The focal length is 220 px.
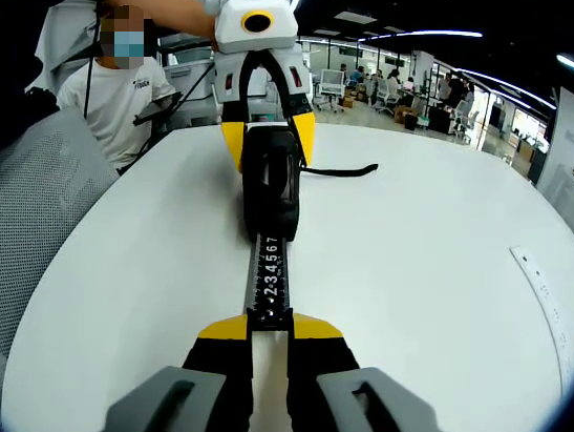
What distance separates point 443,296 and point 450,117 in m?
5.330

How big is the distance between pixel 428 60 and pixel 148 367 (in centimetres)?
673.0

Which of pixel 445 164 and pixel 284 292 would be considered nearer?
pixel 284 292

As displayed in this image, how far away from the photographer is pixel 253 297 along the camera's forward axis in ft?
0.440

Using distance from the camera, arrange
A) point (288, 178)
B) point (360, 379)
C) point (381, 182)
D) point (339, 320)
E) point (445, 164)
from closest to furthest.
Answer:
point (360, 379)
point (339, 320)
point (288, 178)
point (381, 182)
point (445, 164)

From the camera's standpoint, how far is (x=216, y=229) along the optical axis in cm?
20.3

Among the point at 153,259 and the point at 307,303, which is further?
the point at 153,259

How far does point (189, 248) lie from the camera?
0.595 feet

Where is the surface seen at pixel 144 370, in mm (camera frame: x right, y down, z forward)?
(-87, 99, 92)

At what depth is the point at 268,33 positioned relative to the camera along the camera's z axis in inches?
6.06

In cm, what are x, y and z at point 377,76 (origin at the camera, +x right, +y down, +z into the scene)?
(225.0, -333.9, 428.1)

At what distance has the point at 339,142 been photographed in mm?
410

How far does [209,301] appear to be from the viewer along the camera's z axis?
0.469ft

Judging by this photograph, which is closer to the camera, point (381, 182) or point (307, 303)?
point (307, 303)

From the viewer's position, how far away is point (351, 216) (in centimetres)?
22.8

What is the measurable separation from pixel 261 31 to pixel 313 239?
202 mm

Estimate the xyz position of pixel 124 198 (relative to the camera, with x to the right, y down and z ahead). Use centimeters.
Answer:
(-21.8, -2.3, 24.0)

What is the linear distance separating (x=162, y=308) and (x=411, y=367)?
0.178 m

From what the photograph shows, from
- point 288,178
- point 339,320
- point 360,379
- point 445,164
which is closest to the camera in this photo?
point 360,379

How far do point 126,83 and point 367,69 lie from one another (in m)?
6.030

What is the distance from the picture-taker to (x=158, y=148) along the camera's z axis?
0.383 meters

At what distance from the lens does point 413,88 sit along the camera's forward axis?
3.919 metres

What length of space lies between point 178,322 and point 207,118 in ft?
3.505
